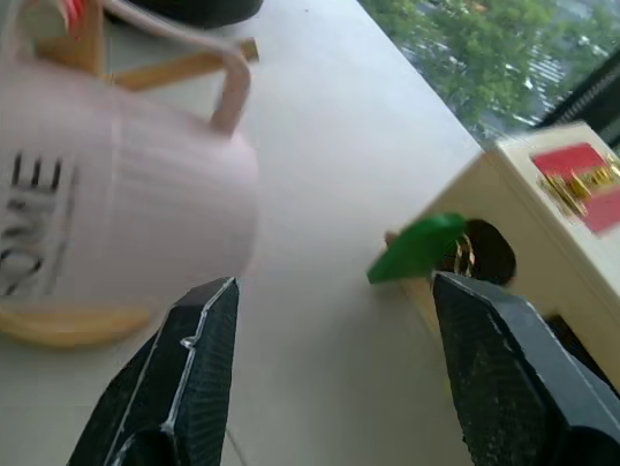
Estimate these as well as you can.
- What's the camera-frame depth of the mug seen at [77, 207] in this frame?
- Roughly 5.4 in
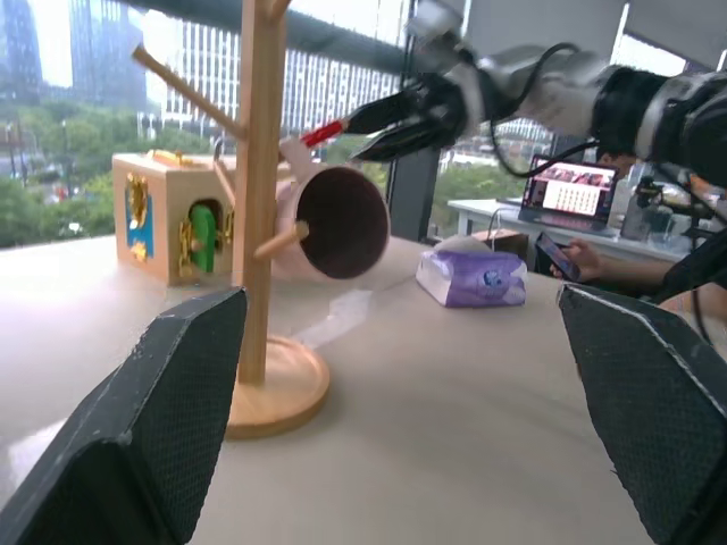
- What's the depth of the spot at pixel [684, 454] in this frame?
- Roughly 2.5 in
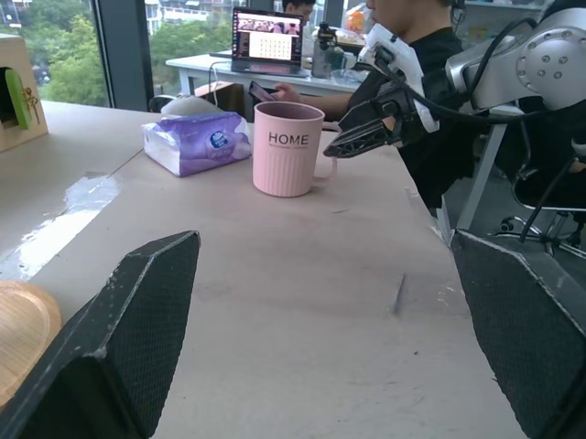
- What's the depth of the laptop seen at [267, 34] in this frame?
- Roughly 53.9 in
